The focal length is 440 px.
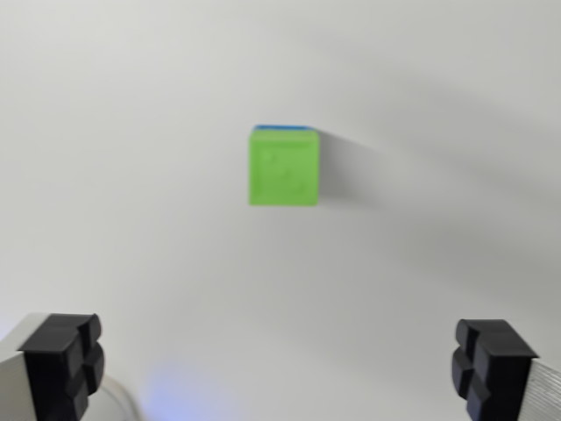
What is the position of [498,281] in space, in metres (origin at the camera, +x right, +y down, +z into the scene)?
(0.224, 0.073, 0.476)

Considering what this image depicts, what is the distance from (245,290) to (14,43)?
323 mm

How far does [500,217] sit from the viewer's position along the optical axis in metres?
0.46

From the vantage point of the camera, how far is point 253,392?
513 mm

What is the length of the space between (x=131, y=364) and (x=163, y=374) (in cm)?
3.8

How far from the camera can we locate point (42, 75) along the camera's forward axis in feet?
1.37

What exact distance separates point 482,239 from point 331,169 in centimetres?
17.4

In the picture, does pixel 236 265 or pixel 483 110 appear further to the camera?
pixel 236 265

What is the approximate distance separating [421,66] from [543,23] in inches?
4.49

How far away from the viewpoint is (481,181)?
0.45m

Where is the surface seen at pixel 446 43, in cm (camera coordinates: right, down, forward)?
(14.6, -15.5, 41.1)

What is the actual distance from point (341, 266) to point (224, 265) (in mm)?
124

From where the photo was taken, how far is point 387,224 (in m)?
0.46

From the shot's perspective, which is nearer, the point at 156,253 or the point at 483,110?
the point at 483,110

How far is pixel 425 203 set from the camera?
45.2cm

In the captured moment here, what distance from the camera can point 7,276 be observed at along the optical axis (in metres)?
0.47

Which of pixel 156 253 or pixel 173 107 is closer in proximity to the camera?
pixel 173 107

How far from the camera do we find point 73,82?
41.9 centimetres

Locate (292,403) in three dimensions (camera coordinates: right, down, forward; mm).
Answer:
(5, 223, 518)

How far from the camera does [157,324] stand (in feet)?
1.60

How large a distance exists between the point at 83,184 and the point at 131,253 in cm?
8.4
